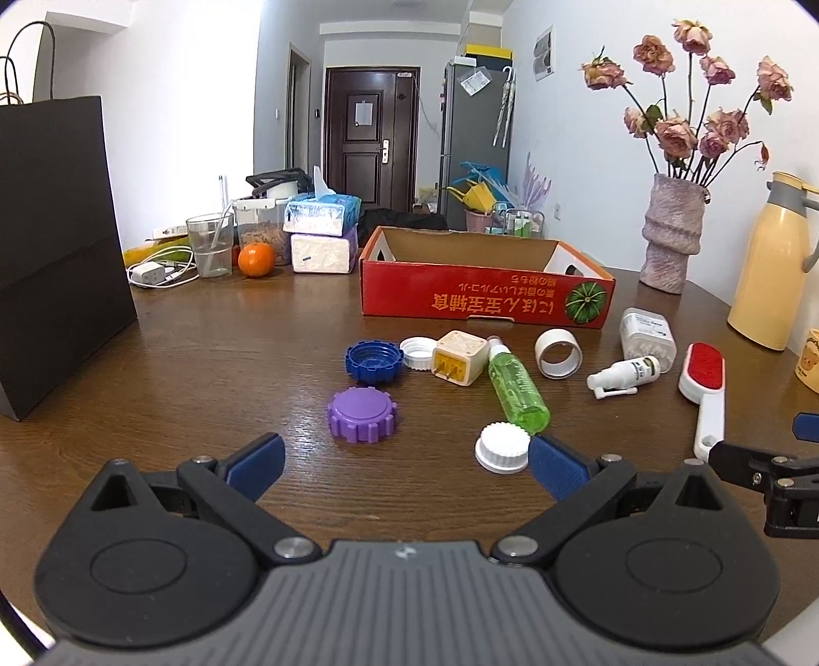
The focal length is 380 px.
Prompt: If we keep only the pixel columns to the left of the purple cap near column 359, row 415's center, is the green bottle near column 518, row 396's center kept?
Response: no

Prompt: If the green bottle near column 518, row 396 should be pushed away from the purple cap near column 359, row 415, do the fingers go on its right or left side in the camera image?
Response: left

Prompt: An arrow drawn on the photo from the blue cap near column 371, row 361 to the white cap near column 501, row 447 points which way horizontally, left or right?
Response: right

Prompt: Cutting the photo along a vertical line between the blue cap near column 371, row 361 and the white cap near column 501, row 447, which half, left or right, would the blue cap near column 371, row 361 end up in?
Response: left

